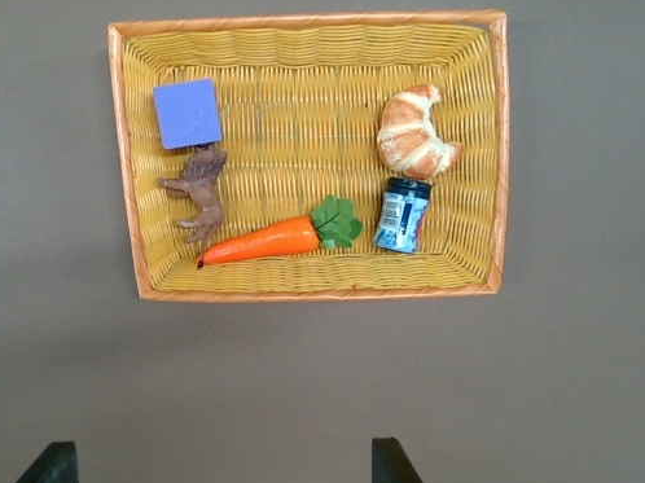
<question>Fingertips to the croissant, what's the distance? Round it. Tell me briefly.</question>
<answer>The fingertips are 0.43 m from the croissant.</answer>
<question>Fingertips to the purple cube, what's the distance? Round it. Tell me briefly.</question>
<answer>The fingertips are 0.40 m from the purple cube.</answer>
